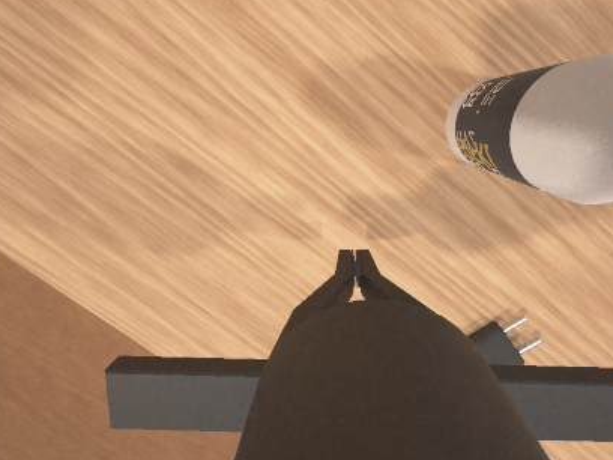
Aligning the claw with the plug in the gripper frame takes 9.0 cm to the right and 6.2 cm down.
The point at (278, 208) is located 5.8 cm from the end effector's fingertips.
The along-axis distance from the fingertips to the plug works out to 2.3 cm.
